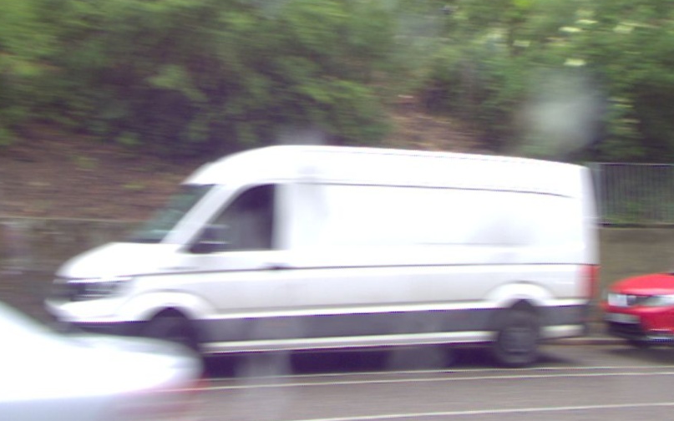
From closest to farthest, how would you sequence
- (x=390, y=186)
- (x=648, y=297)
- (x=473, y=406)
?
1. (x=473, y=406)
2. (x=390, y=186)
3. (x=648, y=297)

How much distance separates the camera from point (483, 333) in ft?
33.6

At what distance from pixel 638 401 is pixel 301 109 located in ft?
34.0

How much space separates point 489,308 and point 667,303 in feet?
8.78

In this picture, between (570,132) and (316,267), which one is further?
(570,132)

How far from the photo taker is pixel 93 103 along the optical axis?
50.3 ft

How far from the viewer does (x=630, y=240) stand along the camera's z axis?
16.0 metres

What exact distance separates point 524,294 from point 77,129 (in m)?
8.86

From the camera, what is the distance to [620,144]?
54.0 feet

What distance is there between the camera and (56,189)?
1316cm

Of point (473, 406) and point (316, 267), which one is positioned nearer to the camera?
point (473, 406)

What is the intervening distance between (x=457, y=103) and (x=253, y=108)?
6118 mm

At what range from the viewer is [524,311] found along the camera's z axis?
34.4ft

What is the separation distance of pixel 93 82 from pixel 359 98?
5120mm

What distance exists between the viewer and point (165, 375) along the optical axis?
307 cm

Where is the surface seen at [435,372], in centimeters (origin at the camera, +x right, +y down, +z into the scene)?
(111, 177, 945)

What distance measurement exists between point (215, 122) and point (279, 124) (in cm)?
120

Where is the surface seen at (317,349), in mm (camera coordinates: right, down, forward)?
(-261, 1750, 10686)

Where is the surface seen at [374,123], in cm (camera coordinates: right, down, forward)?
(71, -165, 1669)

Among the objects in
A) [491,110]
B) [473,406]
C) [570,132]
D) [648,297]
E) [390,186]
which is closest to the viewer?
[473,406]

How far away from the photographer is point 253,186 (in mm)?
9010

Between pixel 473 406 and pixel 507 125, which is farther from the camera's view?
pixel 507 125

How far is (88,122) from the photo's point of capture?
15.3 m
